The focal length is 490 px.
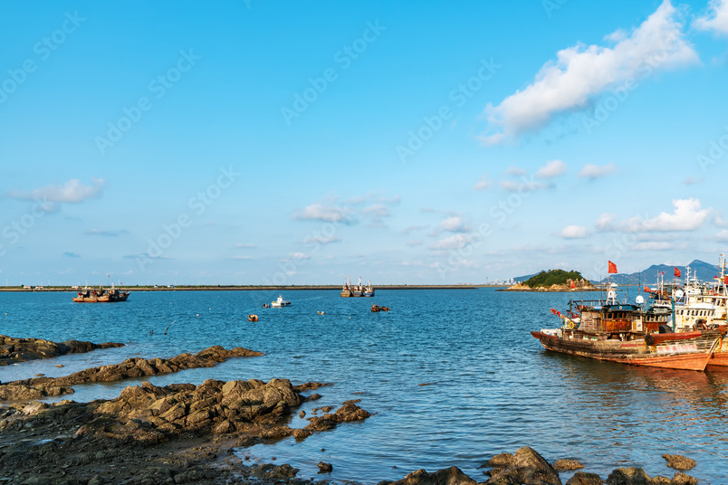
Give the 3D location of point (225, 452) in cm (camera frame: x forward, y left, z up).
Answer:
(1968, 556, -849)

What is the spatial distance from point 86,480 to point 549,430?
19.2m

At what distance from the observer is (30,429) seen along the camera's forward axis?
2270 centimetres

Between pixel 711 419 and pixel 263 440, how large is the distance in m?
22.7

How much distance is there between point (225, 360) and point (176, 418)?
2293cm

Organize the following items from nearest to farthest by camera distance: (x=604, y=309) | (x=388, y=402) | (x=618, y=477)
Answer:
(x=618, y=477)
(x=388, y=402)
(x=604, y=309)

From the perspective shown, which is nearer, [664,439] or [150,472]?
[150,472]

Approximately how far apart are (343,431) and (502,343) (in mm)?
41335

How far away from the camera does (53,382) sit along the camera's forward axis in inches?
1341

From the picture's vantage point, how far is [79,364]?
44.4m

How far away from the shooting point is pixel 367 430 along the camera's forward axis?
23174 mm

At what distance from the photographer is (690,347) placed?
3886 centimetres

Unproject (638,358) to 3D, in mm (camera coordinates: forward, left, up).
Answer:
(41571, -24168, -10275)

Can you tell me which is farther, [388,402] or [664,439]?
[388,402]

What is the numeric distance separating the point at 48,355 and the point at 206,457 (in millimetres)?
39445

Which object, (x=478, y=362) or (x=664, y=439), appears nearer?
(x=664, y=439)

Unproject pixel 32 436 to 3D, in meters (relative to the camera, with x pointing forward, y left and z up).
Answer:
(21.50, 14.26, -8.41)

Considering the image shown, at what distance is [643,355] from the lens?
4117 cm

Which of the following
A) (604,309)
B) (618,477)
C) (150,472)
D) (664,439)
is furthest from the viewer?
(604,309)

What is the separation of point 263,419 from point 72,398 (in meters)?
13.6

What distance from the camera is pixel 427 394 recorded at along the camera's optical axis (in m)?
30.7

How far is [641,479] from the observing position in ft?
44.9

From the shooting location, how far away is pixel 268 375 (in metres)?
38.5
